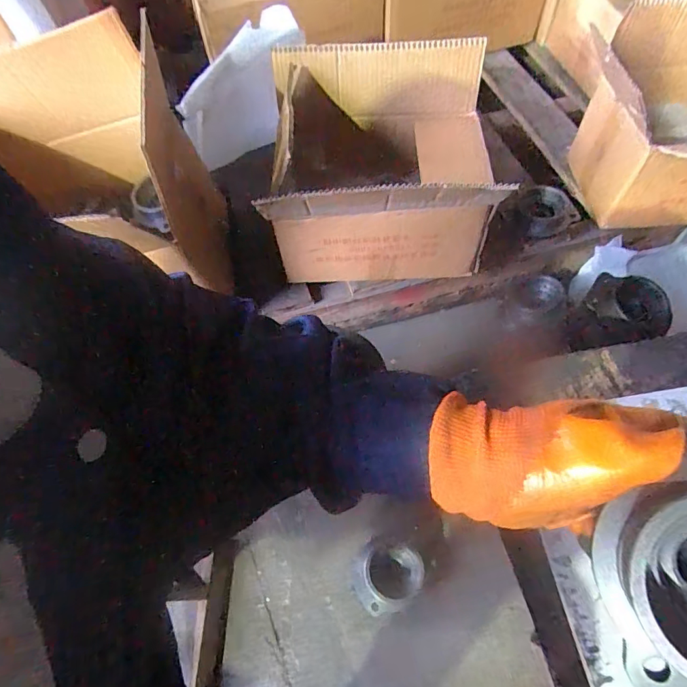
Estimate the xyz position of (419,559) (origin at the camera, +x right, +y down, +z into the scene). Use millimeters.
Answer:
(111, 316, 657)

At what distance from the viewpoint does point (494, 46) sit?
956 mm

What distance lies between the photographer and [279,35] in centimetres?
63.2

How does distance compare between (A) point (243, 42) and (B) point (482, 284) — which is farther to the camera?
(B) point (482, 284)

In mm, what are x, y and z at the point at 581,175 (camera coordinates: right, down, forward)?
(430, -304, 812)

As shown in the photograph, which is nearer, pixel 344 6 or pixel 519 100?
pixel 344 6

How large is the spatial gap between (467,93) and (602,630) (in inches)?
27.02

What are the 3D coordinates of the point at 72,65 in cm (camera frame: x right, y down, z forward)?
(-33.7, -34.6, 56.0)

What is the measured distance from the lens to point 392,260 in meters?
0.703

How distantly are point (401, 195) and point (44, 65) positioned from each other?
0.474 meters

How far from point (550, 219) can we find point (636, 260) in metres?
0.217

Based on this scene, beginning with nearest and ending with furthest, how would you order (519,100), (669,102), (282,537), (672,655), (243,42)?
(672,655) → (243,42) → (282,537) → (669,102) → (519,100)

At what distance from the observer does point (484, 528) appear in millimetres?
685

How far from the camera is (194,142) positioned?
2.474 ft

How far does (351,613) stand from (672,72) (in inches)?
39.49

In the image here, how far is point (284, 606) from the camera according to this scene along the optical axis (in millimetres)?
675

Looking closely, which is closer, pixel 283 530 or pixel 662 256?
pixel 283 530

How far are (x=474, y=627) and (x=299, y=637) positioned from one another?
0.254m

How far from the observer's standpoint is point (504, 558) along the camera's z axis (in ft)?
2.202

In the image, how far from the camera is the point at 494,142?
0.915m

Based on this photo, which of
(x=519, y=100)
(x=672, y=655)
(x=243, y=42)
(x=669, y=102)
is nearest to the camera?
(x=672, y=655)

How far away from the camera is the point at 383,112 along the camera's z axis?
2.290 ft

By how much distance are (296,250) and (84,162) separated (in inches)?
15.78
